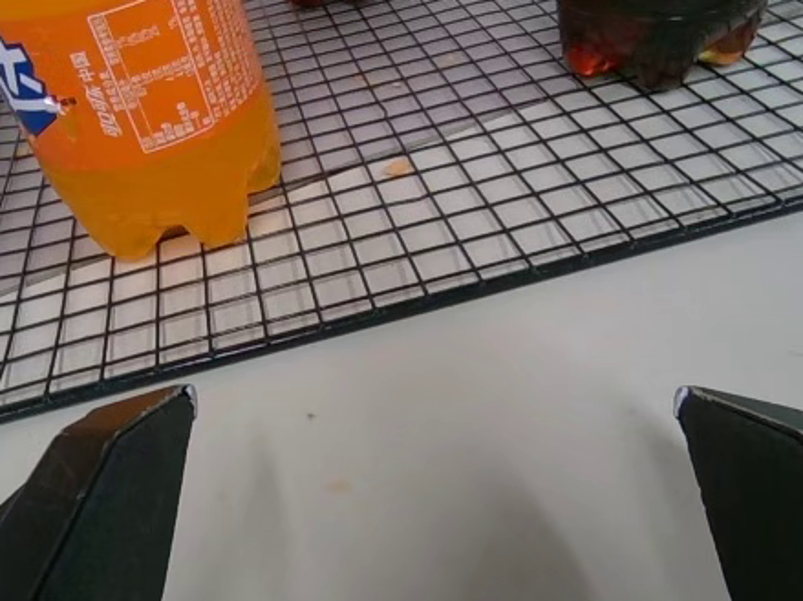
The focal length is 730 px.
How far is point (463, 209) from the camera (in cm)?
19.7
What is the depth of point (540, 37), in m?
0.265
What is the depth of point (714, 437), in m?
0.095
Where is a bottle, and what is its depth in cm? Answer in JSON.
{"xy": [116, 48], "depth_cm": 15.7}
